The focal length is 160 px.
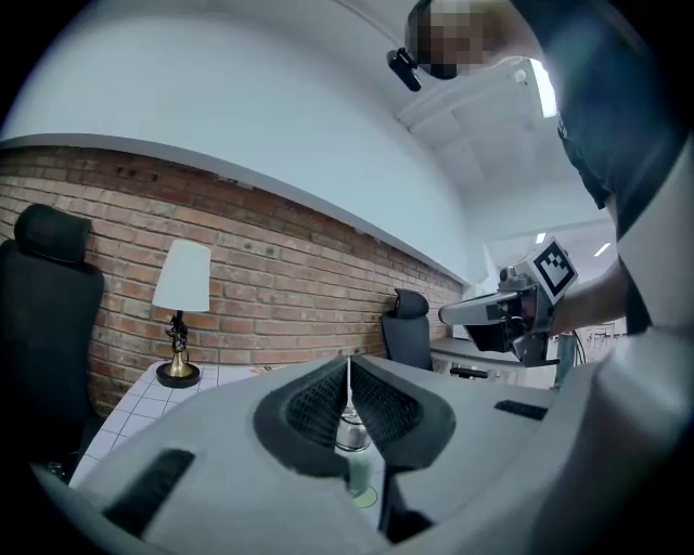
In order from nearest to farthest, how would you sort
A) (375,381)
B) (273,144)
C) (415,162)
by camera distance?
(375,381), (273,144), (415,162)

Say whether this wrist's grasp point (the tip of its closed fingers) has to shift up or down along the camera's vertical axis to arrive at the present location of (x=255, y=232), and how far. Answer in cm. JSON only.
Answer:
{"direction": "up", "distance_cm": 22.4}

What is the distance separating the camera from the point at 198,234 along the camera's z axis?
451 mm

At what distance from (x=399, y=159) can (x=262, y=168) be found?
107.1 cm

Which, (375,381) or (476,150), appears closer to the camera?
(375,381)

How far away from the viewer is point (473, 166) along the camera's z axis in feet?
6.109

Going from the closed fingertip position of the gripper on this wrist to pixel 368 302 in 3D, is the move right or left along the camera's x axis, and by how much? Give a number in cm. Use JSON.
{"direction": "right", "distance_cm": 11.5}

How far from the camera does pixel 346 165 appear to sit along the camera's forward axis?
72.5cm

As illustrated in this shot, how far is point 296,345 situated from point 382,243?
0.781 metres

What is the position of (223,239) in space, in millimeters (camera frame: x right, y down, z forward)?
(-442, -135, 506)

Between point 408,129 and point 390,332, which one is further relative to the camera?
point 408,129

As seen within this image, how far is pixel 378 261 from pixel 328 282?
39.4 centimetres

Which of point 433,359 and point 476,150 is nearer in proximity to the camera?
point 433,359

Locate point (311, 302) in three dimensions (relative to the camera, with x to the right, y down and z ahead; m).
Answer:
(-0.151, 0.117, 0.702)

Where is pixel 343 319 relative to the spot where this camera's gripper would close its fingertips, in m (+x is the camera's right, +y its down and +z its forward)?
(-0.023, 0.160, 0.687)

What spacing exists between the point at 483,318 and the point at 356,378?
16.1cm

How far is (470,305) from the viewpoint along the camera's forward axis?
6.43 inches

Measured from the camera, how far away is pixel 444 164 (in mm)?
1978

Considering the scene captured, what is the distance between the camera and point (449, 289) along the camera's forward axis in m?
1.782

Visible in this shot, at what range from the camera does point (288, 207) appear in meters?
0.671

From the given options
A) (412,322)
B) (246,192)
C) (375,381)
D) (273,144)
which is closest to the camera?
(375,381)

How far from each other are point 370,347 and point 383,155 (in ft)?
4.063

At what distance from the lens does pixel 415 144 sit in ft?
4.562

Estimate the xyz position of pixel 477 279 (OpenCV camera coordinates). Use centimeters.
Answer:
(196.9, 4.3, 207.5)

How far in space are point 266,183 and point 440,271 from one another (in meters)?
1.601

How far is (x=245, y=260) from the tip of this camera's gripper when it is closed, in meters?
0.593

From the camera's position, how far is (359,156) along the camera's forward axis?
0.794 meters
